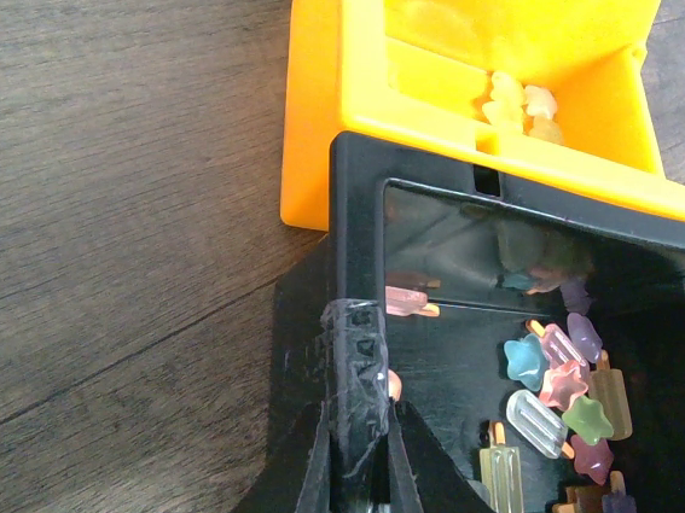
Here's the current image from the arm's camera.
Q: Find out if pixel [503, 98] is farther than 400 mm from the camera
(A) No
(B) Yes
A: A
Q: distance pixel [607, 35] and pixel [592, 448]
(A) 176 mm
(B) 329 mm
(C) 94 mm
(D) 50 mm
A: A
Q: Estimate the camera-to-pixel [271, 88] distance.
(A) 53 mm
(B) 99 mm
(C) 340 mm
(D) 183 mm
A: D
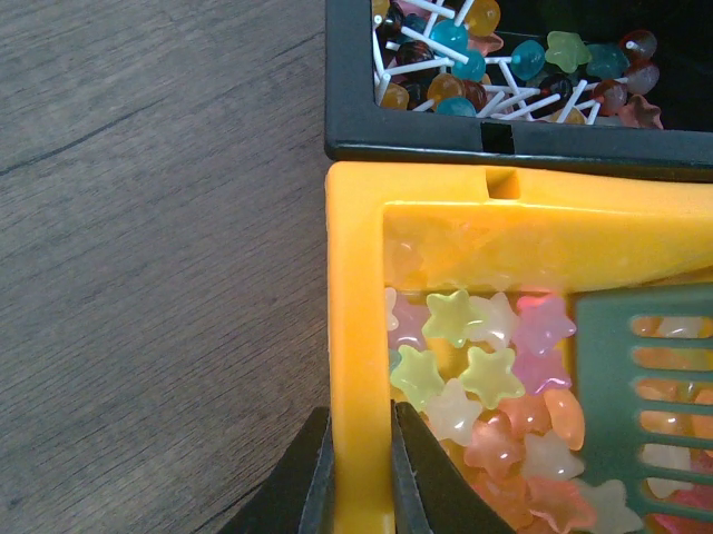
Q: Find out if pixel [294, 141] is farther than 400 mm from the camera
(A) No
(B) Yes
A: A
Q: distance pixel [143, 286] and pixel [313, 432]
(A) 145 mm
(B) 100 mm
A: B
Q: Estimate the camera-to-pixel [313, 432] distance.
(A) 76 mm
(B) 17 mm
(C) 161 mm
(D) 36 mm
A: A
